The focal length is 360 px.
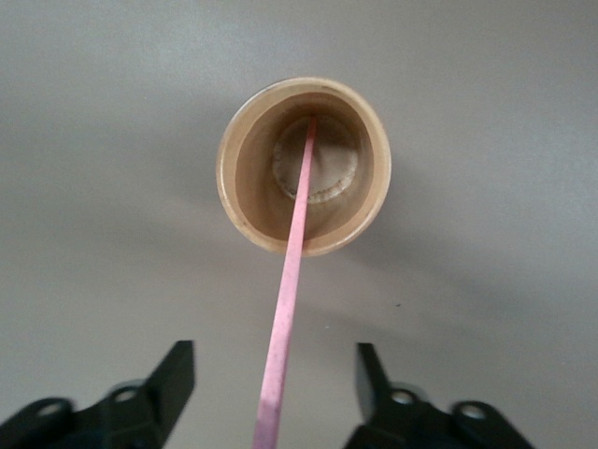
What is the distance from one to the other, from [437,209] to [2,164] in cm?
37.2

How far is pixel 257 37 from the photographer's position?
27.4 centimetres

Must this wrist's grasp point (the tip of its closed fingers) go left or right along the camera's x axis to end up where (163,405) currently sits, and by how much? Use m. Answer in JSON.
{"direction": "left", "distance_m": 0.035}

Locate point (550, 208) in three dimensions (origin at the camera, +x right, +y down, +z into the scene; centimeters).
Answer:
(19.8, -1.4, 28.4)

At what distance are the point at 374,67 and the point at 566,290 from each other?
0.240m

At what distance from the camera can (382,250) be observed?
0.990ft

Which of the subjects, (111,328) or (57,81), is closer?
(57,81)

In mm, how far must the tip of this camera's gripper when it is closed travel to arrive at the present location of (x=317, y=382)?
190

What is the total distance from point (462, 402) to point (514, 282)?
0.231 m

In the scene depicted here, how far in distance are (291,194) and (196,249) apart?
10.0 centimetres

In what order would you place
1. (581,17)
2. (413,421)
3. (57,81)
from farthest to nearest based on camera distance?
(57,81)
(581,17)
(413,421)

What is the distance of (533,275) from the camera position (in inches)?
11.68

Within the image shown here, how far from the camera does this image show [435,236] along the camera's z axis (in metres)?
0.296

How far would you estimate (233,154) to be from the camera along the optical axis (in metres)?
0.172

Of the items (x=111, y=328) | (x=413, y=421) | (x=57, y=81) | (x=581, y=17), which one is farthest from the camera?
(x=111, y=328)

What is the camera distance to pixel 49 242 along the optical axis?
32.3 cm

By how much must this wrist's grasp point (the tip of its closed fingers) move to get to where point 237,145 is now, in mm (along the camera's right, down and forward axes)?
(-19, -98, 8)

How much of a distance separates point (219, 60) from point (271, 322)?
8.74 inches

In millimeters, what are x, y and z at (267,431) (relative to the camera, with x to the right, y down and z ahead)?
(-11, 68, 118)

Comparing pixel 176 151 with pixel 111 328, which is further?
pixel 111 328

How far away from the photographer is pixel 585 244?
288 mm

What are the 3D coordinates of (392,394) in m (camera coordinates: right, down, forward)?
(0.029, 0.053, 0.113)

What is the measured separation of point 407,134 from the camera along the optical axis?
11.03 inches

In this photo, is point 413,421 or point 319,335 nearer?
point 413,421

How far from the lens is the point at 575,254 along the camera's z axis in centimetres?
29.0

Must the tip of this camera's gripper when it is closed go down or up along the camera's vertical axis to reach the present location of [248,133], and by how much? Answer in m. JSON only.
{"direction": "up", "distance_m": 0.104}

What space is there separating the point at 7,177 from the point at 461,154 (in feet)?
1.257
